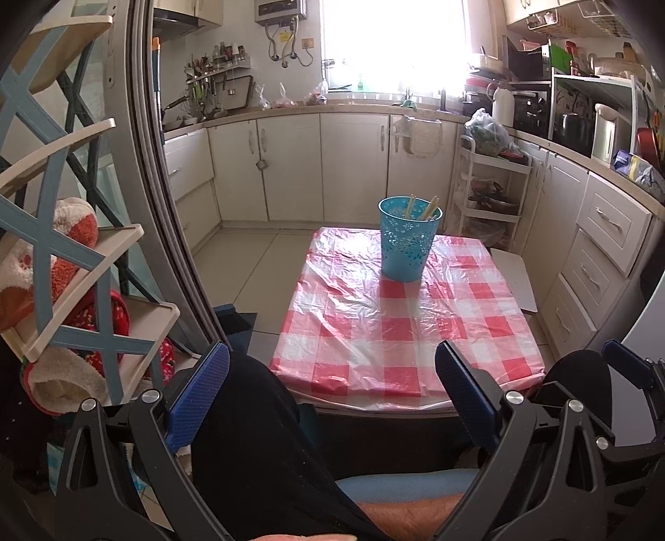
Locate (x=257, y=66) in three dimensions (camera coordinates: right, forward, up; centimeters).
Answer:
(-54.7, 141.5, 153.3)

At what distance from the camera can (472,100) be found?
1.298m

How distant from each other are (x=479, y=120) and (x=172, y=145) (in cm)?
150.1

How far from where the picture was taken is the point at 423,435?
63.9 centimetres

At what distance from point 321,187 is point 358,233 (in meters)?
0.817

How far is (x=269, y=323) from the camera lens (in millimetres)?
1038

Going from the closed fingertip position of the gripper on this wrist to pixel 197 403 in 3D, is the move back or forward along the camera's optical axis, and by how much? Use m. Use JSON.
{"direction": "back", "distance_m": 0.052}

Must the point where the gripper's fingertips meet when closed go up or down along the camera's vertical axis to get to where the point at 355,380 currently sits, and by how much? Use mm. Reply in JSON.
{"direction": "down", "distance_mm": 132}

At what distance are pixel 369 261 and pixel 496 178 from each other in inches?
44.55

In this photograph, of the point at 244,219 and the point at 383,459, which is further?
the point at 244,219

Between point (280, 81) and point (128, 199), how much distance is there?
5.571ft

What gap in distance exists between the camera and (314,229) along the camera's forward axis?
5.345ft

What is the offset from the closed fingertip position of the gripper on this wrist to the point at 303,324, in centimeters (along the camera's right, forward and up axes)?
(-4.9, 33.2, -6.4)

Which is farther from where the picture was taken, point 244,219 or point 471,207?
point 244,219

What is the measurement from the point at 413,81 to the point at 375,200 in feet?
3.349

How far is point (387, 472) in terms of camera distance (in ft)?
1.830

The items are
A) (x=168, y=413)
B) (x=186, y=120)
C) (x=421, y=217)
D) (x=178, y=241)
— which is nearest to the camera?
(x=168, y=413)

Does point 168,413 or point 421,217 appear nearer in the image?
point 168,413

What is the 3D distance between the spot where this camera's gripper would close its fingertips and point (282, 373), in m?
0.282

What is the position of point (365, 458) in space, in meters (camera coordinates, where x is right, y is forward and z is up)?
(0.101, 0.599, -0.552)

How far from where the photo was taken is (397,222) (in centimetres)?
47.4

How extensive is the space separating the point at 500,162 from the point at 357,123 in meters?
0.751

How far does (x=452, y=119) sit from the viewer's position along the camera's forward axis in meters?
1.070

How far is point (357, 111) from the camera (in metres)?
1.151

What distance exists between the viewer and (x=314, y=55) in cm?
135.1

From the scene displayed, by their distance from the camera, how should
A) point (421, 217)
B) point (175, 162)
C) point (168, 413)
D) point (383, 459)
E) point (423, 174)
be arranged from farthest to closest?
point (423, 174) > point (175, 162) > point (383, 459) > point (421, 217) > point (168, 413)

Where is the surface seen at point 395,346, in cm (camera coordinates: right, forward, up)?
(11.2, 41.8, -13.0)
